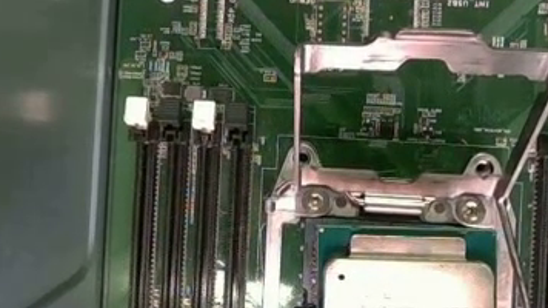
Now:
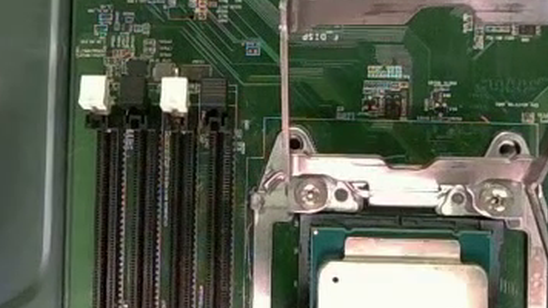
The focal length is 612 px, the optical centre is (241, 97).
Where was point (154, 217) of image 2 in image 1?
[182, 217]
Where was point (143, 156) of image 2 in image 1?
[175, 165]
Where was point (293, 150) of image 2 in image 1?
[302, 163]
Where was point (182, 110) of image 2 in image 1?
[209, 128]
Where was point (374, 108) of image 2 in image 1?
[371, 130]
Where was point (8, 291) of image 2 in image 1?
[63, 275]
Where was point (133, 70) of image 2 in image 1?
[167, 90]
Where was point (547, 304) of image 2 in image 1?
[512, 299]
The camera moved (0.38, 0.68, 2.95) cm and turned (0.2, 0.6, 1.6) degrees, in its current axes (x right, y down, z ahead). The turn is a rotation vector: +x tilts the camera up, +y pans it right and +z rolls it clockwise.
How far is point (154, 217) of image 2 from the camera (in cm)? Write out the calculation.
Match in image 1: (182, 217)
Lens distortion: small
Corrected for the turn = (182, 217) rotated by (-0.2, -0.6, -1.6) degrees = (179, 221)
Parallax in x = 179 - 154 = 25 px
Pixels from centre = 179 - 241 = -62 px
Depth = (focal length * move right - pixels from centre * move ahead) / parallax = (612 * 0.38 - (-62) * 2.95) / 25 = (232.56 - (-182.9)) / 25 = 415.46 / 25 = 16.6 cm
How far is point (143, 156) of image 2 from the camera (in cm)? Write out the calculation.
Match in image 1: (175, 165)
Lens distortion: small
Corrected for the turn = (175, 165) rotated by (-0.2, -0.6, -1.6) degrees = (170, 169)
Parallax in x = 170 - 143 = 27 px
Pixels from centre = 170 - 241 = -71 px
Depth = (focal length * move right - pixels from centre * move ahead) / parallax = (612 * 0.38 - (-71) * 2.95) / 27 = (232.56 - (-209.45)) / 27 = 442.01 / 27 = 16.4 cm
